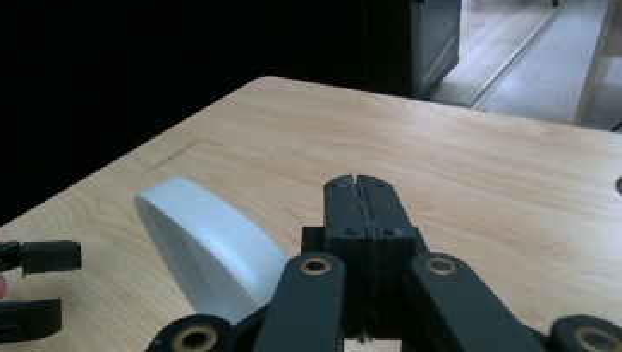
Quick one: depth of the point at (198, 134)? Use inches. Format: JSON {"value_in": 20.4}
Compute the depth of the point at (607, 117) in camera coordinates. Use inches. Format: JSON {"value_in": 55.1}
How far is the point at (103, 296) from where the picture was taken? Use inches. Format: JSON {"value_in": 12.4}
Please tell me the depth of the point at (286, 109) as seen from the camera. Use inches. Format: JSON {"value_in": 21.1}
